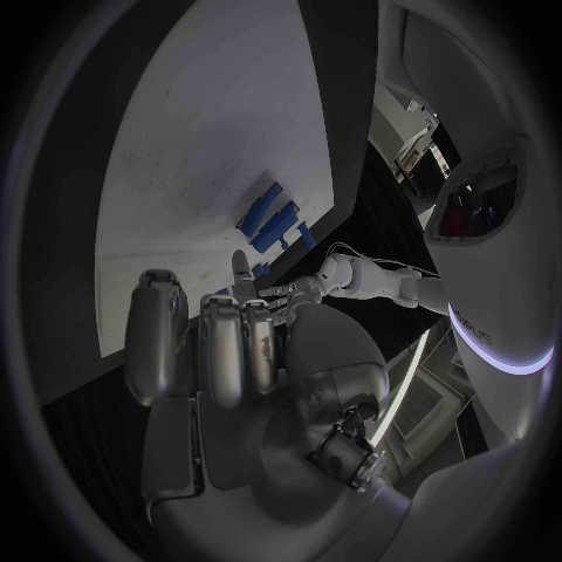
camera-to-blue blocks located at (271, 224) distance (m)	0.18
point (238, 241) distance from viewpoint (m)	0.21
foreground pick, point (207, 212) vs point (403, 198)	point (207, 212)
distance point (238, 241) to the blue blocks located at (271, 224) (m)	0.06
